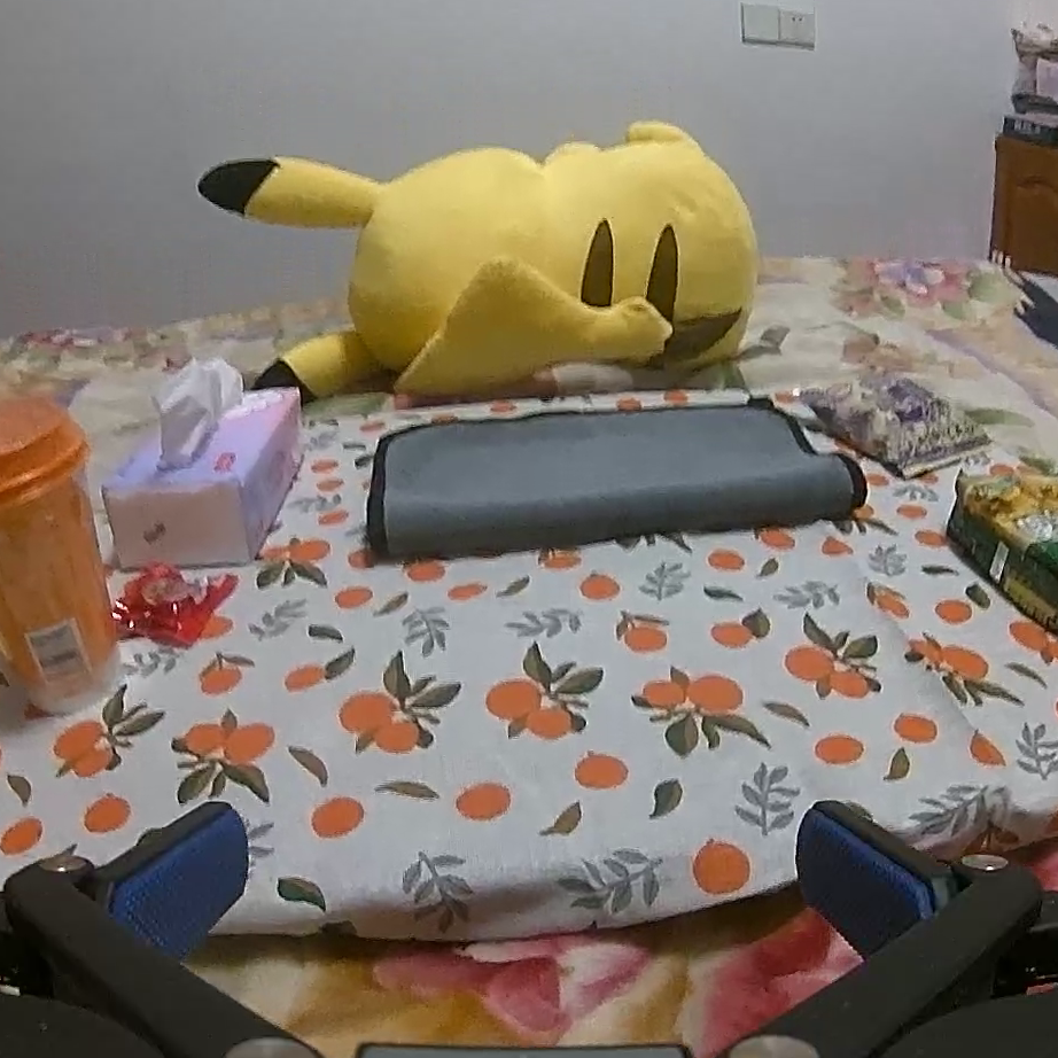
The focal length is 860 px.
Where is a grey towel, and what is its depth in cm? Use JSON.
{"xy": [601, 488], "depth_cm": 49.0}
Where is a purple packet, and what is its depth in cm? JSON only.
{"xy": [900, 419], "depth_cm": 57.4}
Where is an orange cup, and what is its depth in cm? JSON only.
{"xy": [22, 551], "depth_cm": 31.9}
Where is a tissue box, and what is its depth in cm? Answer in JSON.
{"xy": [205, 488], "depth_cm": 45.3}
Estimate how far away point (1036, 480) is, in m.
0.456
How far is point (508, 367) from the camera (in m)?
0.696
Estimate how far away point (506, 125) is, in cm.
155.4
